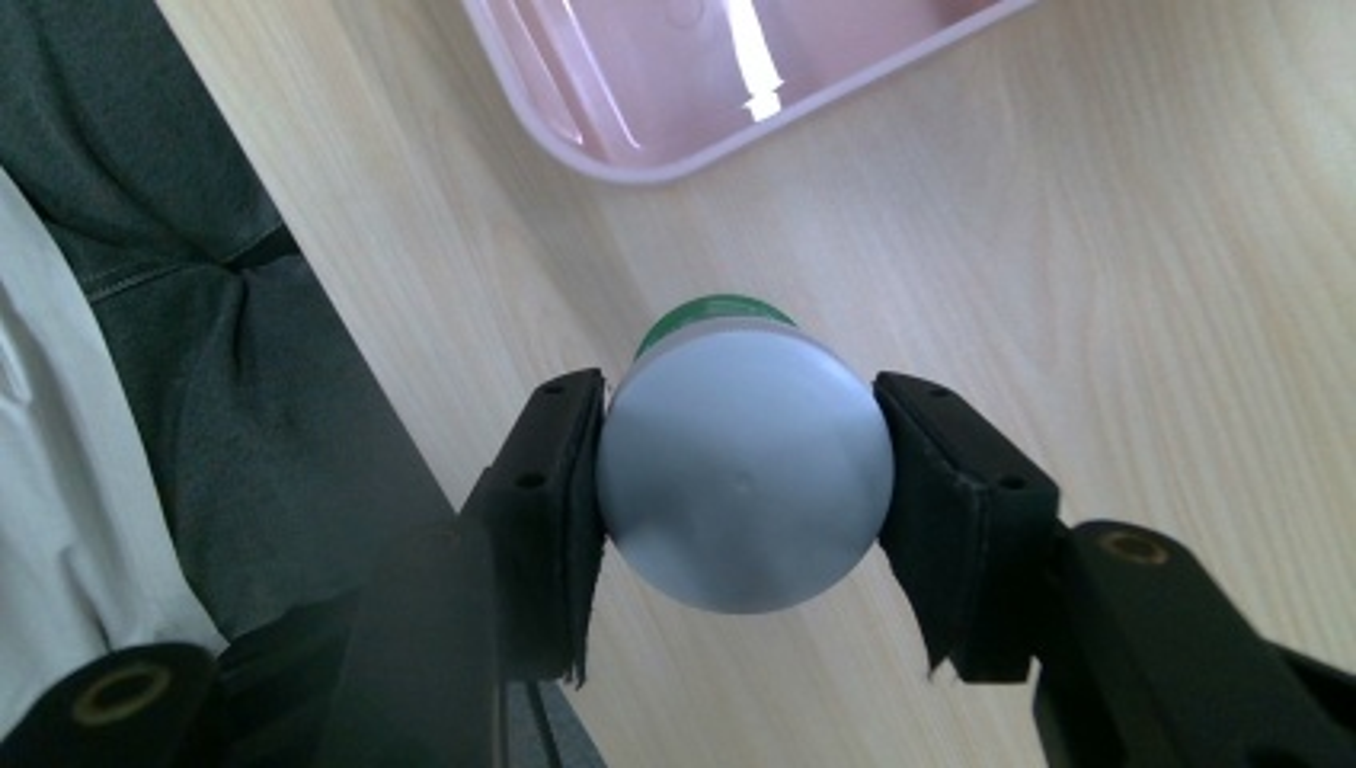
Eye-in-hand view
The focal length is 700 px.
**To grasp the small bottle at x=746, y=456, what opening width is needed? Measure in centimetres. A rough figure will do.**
Maybe 4 cm.

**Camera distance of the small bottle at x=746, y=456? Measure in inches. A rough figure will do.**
Approximately 3 in.

